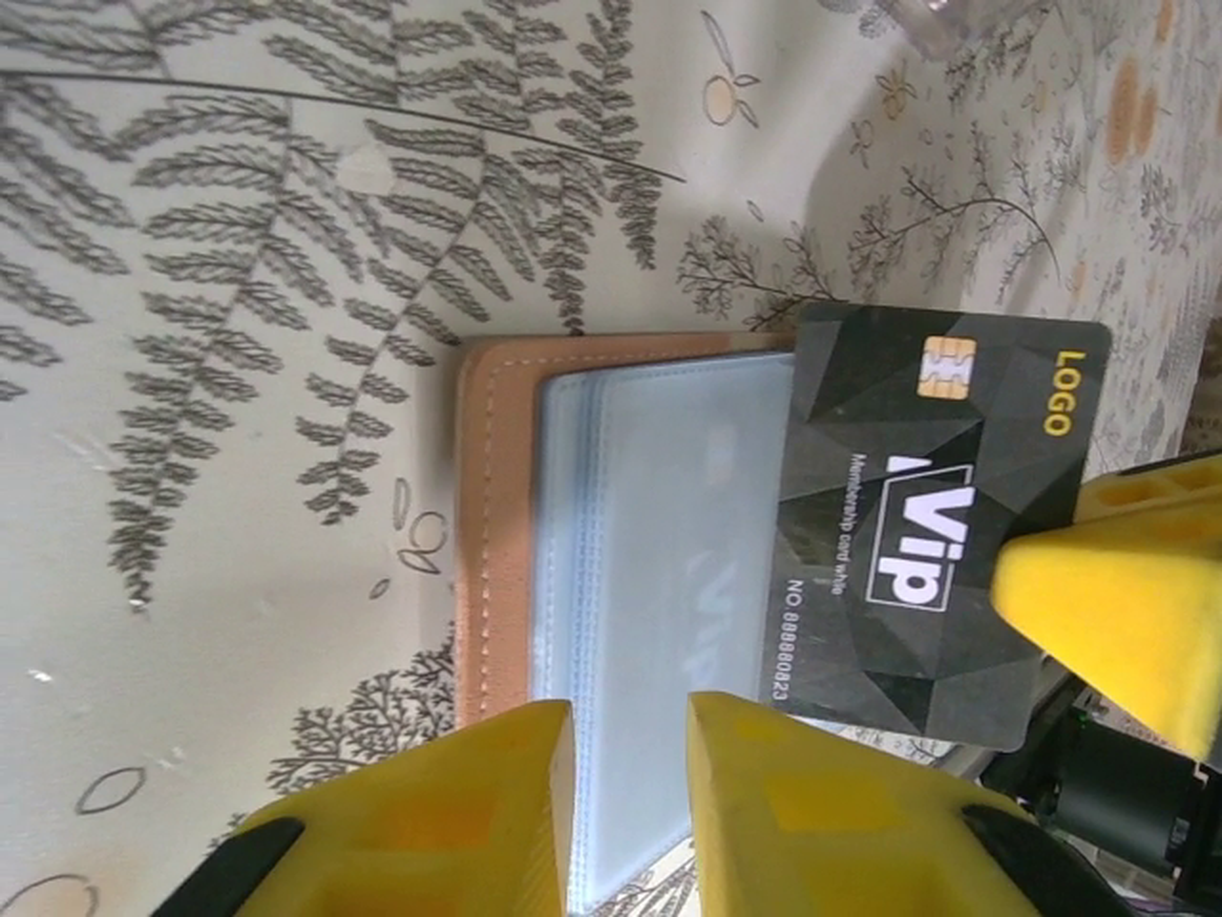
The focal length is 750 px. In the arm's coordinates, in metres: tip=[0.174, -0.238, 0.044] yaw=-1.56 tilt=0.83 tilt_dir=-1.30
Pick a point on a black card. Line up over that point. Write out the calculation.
Black card: pixel (917, 518)
Going straight down, the gripper lands at: (516, 667)
Error right in the image ≈ 0.077 m
Error up in the image ≈ 0.009 m
Image right, in the arm's axes = (cos(yaw), sin(yaw)) = (cos(-1.56), sin(-1.56)) = (0.011, -1.000)
Image up, in the arm's axes = (-sin(yaw), cos(yaw)) = (1.000, 0.011)
Move = error right × image right + error up × image up = 0.077 × (0.011, -1.000) + 0.009 × (1.000, 0.011) = (0.010, -0.077) m
Goal = tip + move = (0.174, -0.238) + (0.010, -0.077) = (0.184, -0.315) m
Distance to move = √(0.010² + (-0.077)²) = 0.078 m
Lined up before the move (within 0.02 m)? 0.078 ≥ 0.02, so no
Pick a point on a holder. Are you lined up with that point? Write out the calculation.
Holder: pixel (631, 554)
Going straight down, the gripper lands at: (516, 667)
Error right in the image ≈ 0.021 m
Error up in the image ≈ 0.013 m
Image right, in the arm's axes = (cos(yaw), sin(yaw)) = (cos(-1.56), sin(-1.56)) = (0.011, -1.000)
Image up, in the arm's axes = (-sin(yaw), cos(yaw)) = (1.000, 0.011)
Move = error right × image right + error up × image up = 0.021 × (0.011, -1.000) + 0.013 × (1.000, 0.011) = (0.013, -0.021) m
Goal = tip + move = (0.174, -0.238) + (0.013, -0.021) = (0.187, -0.259) m
Distance to move = √(0.013² + (-0.021)²) = 0.025 m
Lined up (within 0.02 m)? 0.025 ≥ 0.02, so no
